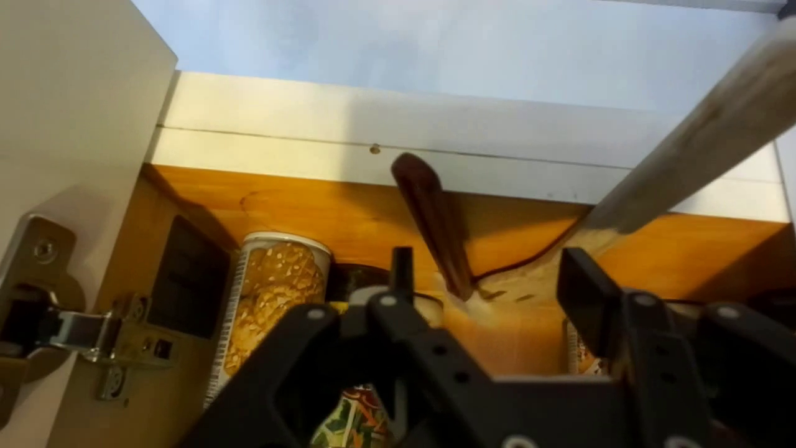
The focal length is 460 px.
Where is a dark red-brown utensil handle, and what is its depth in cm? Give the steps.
Location: (436, 231)
Opposite edges: (420, 233), (454, 217)
Apparent span = √((454 − 420)² + (233 − 217)²) = 38 px
True span ≈ 1.7 cm
Distance from the camera = focal length × true span / apparent span = 460 × 1.7 / 38 = 20.6 cm
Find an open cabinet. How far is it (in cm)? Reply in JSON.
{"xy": [280, 193], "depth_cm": 20.5}
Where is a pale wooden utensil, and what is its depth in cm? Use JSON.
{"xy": [678, 150], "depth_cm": 14.1}
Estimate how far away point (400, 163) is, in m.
0.160
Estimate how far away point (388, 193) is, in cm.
19.4
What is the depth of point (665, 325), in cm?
11.2
